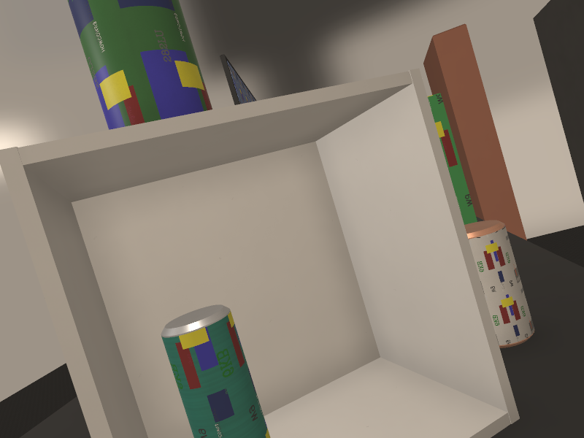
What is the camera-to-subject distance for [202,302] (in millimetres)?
391

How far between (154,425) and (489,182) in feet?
4.655

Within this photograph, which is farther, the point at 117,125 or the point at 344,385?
the point at 344,385

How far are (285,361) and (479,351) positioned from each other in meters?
0.189

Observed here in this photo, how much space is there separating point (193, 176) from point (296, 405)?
24.8 cm

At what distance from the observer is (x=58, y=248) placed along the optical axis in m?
0.226

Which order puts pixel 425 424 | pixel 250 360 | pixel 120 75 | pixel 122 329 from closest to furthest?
pixel 120 75
pixel 425 424
pixel 122 329
pixel 250 360

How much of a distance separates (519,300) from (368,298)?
14.9cm

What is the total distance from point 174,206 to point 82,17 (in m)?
0.170

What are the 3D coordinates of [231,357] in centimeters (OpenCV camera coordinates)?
(-4.4, 9.9, 29.3)

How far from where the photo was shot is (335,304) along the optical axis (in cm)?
44.2

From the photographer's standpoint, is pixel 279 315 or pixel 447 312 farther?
pixel 279 315

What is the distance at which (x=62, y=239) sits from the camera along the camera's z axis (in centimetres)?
24.8

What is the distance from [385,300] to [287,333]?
105mm

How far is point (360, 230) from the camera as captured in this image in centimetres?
41.6

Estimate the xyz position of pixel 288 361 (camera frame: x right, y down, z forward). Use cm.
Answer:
(-0.3, 14.6, 41.8)

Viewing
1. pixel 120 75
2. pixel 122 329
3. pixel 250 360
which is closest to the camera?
pixel 120 75

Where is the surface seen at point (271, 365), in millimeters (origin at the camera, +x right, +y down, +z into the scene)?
(-21, 147, 411)

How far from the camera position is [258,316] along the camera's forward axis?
0.410 metres

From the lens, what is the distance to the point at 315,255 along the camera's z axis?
43.7cm

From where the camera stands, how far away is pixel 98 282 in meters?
0.360

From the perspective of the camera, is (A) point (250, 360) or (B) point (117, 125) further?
(A) point (250, 360)

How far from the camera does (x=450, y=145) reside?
0.502 metres
